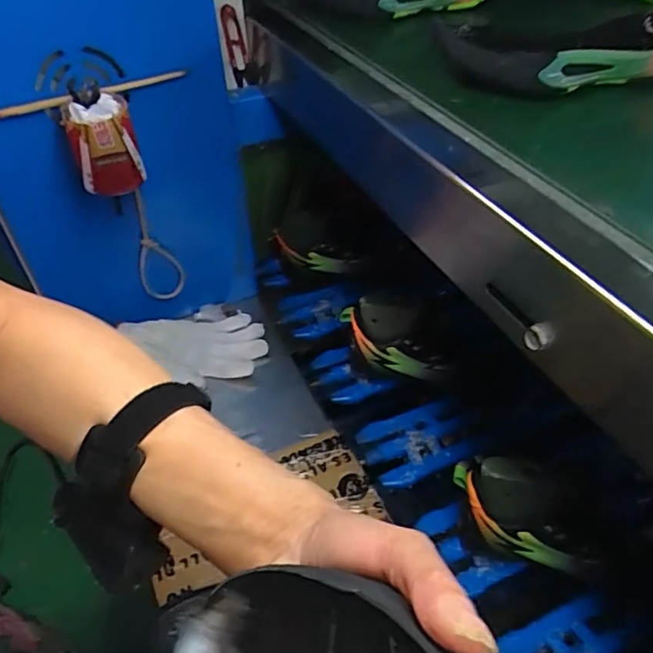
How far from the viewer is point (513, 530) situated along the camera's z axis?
54.3 cm

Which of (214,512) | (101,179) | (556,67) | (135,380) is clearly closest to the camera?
(214,512)

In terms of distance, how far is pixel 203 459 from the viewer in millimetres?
278

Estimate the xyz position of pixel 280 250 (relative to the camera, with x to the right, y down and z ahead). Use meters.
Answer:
(-0.076, -0.123, 0.899)

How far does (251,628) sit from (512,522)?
381 mm

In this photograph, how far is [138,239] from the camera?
2.354 feet

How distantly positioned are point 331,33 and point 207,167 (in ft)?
0.828

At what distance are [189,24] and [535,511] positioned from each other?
65.7cm

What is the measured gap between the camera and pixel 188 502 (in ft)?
0.898

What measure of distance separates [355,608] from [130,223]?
0.606 metres

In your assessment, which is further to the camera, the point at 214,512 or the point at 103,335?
the point at 103,335

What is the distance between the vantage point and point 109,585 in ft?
0.979

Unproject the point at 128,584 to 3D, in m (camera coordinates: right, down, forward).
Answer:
(-0.106, 0.139, 0.301)

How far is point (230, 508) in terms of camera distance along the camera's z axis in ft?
0.876

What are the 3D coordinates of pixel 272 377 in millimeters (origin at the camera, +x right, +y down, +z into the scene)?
(-76, 72, 778)

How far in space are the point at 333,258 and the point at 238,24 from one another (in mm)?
365

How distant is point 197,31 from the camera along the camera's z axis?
0.643 meters

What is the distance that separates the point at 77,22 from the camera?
0.778 m

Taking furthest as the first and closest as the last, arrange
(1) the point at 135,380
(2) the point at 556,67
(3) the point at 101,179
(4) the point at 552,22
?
(4) the point at 552,22
(3) the point at 101,179
(2) the point at 556,67
(1) the point at 135,380

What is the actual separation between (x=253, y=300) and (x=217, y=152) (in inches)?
8.82

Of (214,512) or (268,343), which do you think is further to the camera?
(268,343)

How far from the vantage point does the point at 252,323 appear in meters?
0.788

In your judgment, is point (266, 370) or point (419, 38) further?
point (266, 370)
